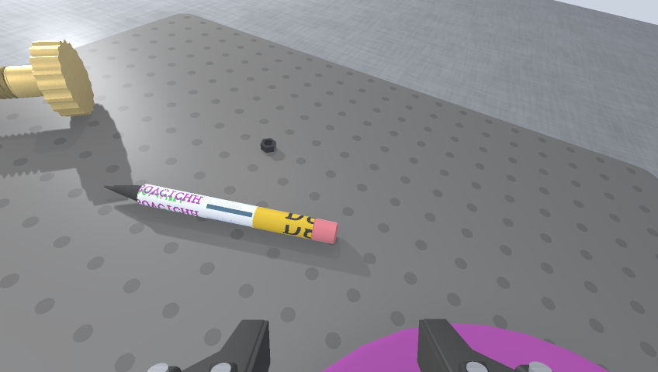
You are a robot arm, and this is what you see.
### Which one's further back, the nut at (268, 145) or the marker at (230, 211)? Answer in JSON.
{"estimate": "nut"}

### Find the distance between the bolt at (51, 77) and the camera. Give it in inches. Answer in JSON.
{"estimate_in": 7.2}

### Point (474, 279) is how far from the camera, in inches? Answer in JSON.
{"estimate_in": 6.4}

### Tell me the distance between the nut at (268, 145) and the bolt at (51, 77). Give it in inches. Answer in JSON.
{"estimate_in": 5.3}

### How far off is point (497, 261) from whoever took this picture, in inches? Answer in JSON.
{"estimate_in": 6.8}

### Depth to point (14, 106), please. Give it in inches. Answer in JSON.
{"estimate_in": 8.4}

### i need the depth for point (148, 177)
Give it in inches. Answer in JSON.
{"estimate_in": 7.2}

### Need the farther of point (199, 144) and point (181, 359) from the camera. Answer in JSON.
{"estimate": "point (199, 144)"}

